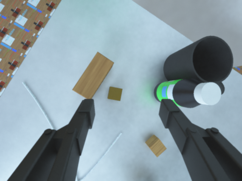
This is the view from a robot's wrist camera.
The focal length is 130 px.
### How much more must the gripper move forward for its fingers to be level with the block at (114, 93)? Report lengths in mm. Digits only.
112

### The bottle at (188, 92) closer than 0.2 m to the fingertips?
Yes

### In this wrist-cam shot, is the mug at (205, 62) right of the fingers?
Yes

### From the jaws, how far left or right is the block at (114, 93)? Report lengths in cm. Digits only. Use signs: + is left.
1.6

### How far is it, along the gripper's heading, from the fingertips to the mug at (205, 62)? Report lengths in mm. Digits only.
153

